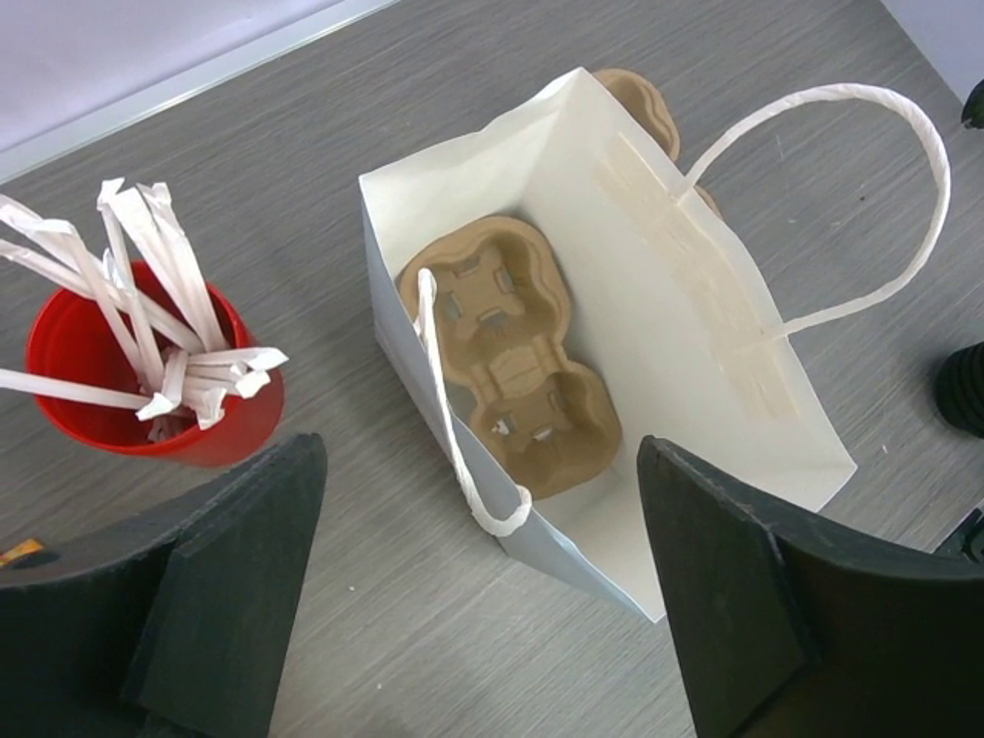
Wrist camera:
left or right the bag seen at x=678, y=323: right
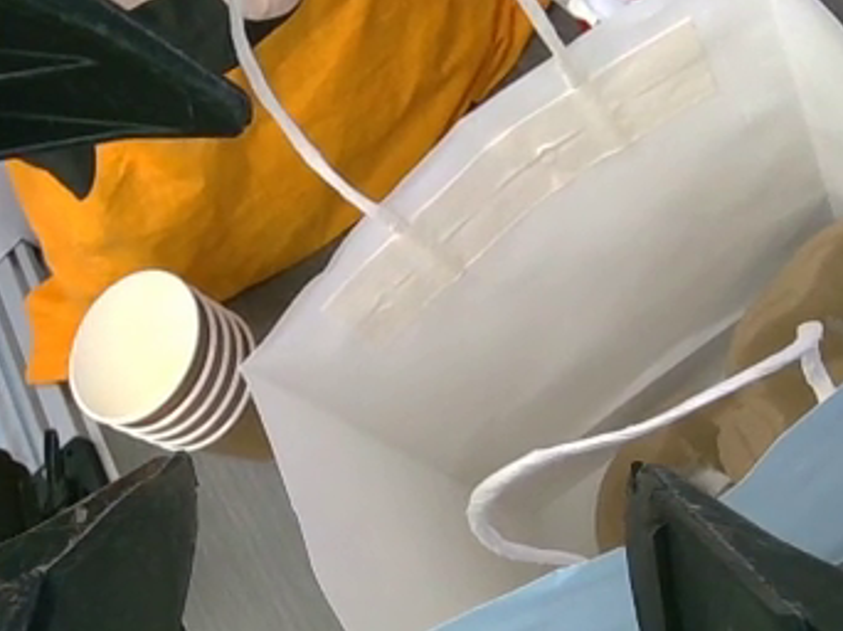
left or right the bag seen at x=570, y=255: right
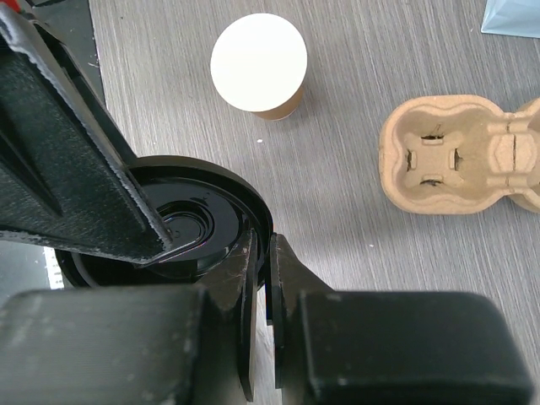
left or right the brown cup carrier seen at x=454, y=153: right
